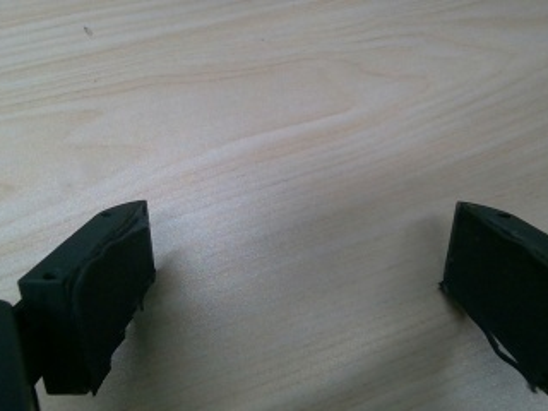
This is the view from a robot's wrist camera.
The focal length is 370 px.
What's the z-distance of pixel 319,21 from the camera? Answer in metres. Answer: It's 0.156m away.
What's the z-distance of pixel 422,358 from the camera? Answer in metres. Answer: It's 0.096m away.
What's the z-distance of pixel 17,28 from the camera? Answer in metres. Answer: It's 0.153m away.
